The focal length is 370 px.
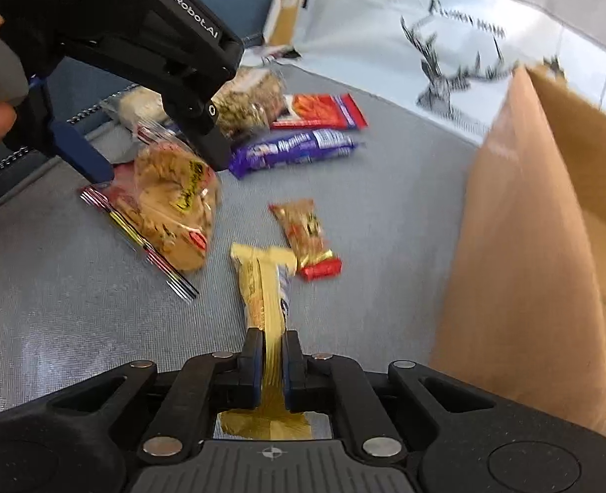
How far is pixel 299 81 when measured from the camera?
426mm

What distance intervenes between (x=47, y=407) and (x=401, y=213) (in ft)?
0.899

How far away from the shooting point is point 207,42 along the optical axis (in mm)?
107

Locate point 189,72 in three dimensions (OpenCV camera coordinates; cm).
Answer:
(-4.2, -6.7, 12.6)

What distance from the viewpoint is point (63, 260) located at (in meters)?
0.200

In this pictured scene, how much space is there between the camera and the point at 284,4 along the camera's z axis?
0.441 m

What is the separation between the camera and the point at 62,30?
9.7 cm

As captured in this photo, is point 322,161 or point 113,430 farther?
point 322,161

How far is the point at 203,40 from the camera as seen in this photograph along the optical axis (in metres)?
0.106

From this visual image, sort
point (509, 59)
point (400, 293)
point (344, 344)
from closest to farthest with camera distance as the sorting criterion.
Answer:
1. point (344, 344)
2. point (400, 293)
3. point (509, 59)

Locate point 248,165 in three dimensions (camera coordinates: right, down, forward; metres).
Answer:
(-0.042, -0.063, 0.282)

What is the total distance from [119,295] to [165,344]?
0.043 m

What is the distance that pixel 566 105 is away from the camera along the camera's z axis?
266mm

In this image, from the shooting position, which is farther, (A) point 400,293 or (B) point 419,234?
(B) point 419,234

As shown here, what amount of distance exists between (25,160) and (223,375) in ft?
0.819

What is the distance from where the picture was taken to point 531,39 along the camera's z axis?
16.48 inches

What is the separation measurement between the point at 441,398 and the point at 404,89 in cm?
48.4

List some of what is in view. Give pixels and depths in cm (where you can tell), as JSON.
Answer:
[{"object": "purple bar", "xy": [291, 148], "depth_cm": 29.3}, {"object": "red packet", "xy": [317, 112], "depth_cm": 36.4}, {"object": "open cardboard box", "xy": [564, 236], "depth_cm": 10.7}, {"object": "yellow snack packet", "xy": [264, 289]}, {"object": "small red-and-gold bar", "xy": [306, 236], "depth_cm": 23.5}]
